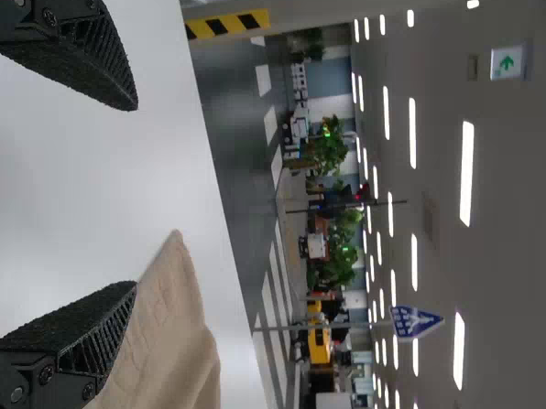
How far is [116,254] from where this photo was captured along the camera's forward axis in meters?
0.360

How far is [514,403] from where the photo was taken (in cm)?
361.7

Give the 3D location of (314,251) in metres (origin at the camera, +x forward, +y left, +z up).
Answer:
(9.684, -1.120, -1.248)

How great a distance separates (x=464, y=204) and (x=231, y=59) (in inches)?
133.95

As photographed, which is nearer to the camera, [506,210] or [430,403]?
[506,210]

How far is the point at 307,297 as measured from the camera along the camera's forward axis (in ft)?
28.172

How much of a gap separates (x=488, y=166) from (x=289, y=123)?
6632 millimetres

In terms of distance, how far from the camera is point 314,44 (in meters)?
11.414

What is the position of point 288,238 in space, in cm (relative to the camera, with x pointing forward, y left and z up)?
(770.0, -32.4, -71.8)

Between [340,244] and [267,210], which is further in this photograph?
[340,244]

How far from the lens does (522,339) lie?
334.5 cm

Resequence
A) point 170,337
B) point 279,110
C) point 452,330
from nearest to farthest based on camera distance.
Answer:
1. point 170,337
2. point 452,330
3. point 279,110

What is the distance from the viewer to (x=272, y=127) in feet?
25.543

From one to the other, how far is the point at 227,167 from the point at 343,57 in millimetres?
9216

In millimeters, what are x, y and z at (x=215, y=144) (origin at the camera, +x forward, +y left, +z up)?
(3559, 565, 601)

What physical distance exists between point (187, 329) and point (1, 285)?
0.301 m

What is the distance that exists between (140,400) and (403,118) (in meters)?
6.915

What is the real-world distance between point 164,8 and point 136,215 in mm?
335

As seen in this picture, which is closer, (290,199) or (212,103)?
(212,103)

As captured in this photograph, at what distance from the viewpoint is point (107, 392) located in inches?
12.56

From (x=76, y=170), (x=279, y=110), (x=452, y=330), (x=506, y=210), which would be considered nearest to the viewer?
(x=76, y=170)

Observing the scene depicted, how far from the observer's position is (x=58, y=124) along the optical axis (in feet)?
0.962

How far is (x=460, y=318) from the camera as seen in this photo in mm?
4830
